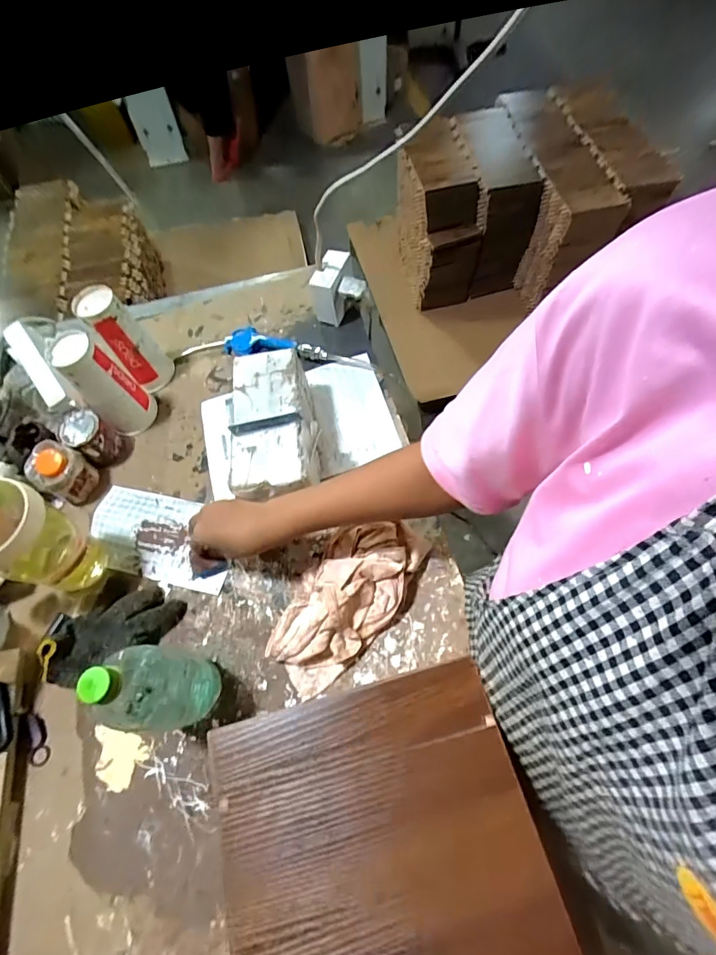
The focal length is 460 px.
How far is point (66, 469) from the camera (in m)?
0.661
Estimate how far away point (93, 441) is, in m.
0.694
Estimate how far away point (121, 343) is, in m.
0.717
